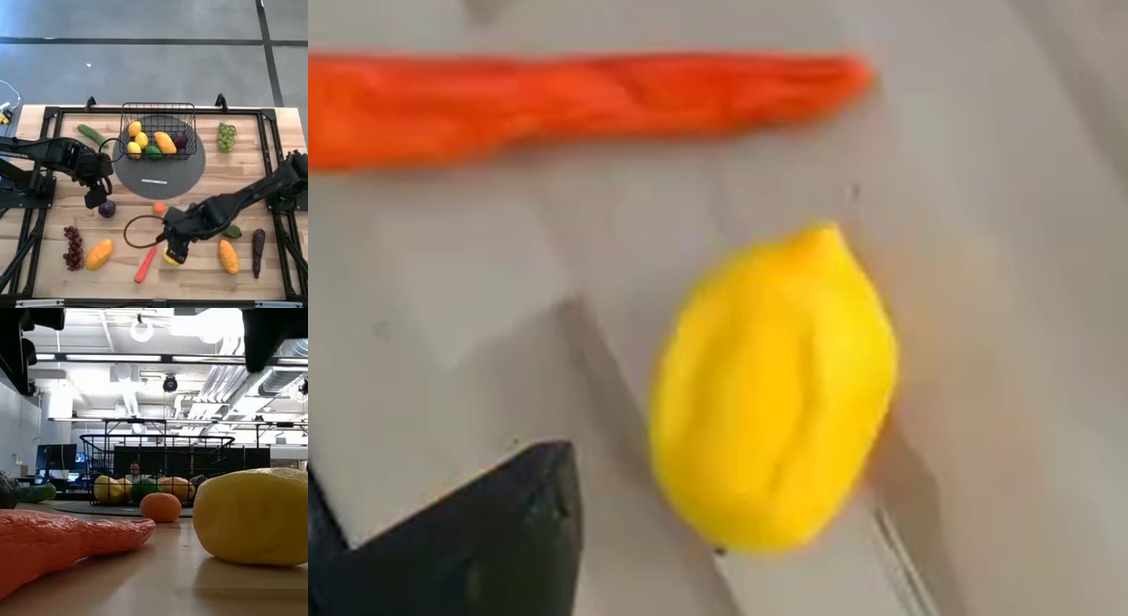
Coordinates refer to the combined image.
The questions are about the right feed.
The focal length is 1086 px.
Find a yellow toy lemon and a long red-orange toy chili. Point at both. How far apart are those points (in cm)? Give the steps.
Yellow toy lemon: pixel (773, 391), depth ~ 21.5 cm
Long red-orange toy chili: pixel (553, 101), depth ~ 24.7 cm
Difference across the image ~ 8.1 cm
Depth difference = 24.7 - 21.5 = 3.2 cm
Total distance = sqrt(difference across the image**2 + depth difference**2) = sqrt(8.1**2 + 3.2**2) = 8.7 cm
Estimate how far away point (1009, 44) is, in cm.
23.8
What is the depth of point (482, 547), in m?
0.080
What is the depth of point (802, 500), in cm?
21.9
